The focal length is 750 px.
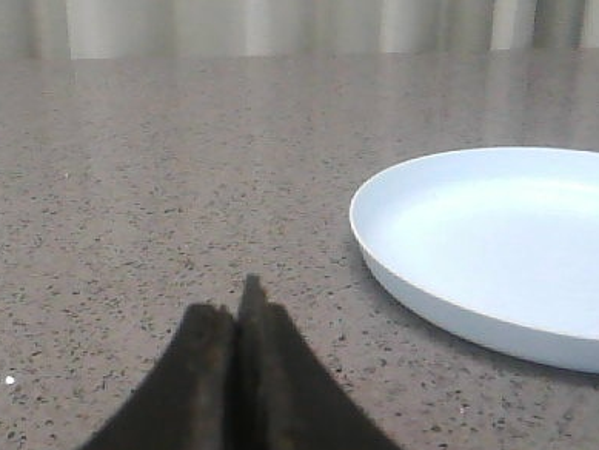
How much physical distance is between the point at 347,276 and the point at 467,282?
0.05 meters

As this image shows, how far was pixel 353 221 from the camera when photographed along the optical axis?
0.33 meters

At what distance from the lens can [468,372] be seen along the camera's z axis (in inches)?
10.55

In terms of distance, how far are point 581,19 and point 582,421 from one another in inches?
23.87

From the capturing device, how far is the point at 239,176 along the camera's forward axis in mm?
437

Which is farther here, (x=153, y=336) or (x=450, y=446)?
(x=153, y=336)

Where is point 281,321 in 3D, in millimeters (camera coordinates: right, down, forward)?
(-3, 14, 113)

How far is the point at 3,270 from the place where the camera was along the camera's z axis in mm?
332

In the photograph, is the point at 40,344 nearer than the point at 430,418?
No

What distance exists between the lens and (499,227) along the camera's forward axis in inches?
14.73

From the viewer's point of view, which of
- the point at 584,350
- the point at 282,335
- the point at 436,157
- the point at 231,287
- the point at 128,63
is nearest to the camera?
the point at 282,335

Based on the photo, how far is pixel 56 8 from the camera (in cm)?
71.9

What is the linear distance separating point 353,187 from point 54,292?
7.06 inches

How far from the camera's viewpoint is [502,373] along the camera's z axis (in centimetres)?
26.7

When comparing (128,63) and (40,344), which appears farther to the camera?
(128,63)

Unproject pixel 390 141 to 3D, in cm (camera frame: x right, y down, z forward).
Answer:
(5.9, -5.5, 49.5)

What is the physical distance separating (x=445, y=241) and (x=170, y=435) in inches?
11.54

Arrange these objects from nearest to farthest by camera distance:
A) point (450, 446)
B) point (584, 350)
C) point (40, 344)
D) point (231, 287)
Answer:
1. point (450, 446)
2. point (584, 350)
3. point (40, 344)
4. point (231, 287)

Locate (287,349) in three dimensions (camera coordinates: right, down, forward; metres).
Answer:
(-0.002, 0.017, 0.103)

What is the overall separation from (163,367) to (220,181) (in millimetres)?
337

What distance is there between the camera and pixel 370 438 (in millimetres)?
83

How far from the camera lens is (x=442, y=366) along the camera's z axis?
27.1 cm

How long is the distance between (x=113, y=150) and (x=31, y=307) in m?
0.20
